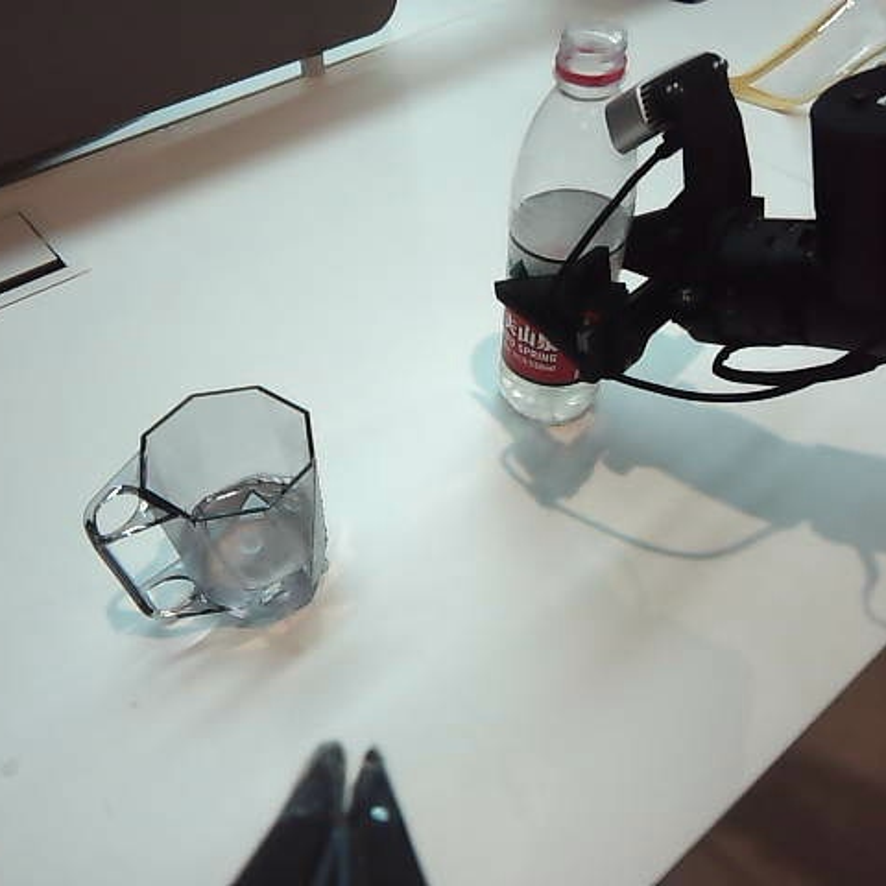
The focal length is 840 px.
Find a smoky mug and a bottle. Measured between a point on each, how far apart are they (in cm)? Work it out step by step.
Smoky mug: at (237, 488), depth ~ 44.8 cm
Bottle: at (556, 205), depth ~ 41.1 cm
Difference across the image ~ 21.7 cm
Depth difference = 44.8 - 41.1 = 3.7 cm
Straight-line distance = sqrt(difference across the image**2 + depth difference**2) = sqrt(21.7**2 + 3.7**2) = 22.0 cm
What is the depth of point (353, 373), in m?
0.559
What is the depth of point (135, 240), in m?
0.659
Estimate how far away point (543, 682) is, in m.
0.413
